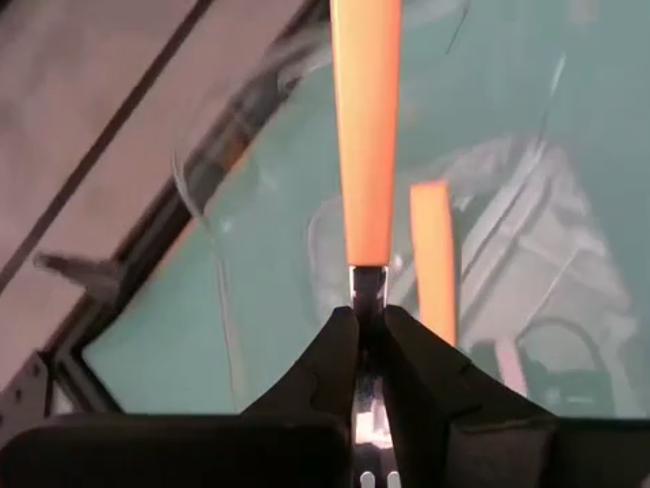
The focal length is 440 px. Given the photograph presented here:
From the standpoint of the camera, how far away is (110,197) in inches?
60.34

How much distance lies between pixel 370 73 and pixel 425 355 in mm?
50

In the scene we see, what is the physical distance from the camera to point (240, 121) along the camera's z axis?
291 mm

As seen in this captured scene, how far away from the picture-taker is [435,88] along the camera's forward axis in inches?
10.07

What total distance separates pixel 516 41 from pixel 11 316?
1.844 m

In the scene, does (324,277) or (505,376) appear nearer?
(505,376)

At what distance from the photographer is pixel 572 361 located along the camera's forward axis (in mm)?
197

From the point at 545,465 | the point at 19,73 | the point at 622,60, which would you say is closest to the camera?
the point at 545,465

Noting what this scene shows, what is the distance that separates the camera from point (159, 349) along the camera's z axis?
0.900 feet

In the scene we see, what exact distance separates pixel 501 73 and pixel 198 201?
200mm

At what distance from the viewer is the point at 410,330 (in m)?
0.090

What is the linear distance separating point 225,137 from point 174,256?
86 millimetres

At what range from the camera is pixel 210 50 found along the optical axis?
1.534 meters

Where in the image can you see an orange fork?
(364, 136)

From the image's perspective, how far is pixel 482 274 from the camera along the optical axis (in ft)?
0.722

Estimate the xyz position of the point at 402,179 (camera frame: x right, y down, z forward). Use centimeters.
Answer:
(4.4, -3.6, 24.9)

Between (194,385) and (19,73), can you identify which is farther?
(19,73)

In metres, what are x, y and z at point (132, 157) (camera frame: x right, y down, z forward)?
(-0.682, -0.303, 1.543)
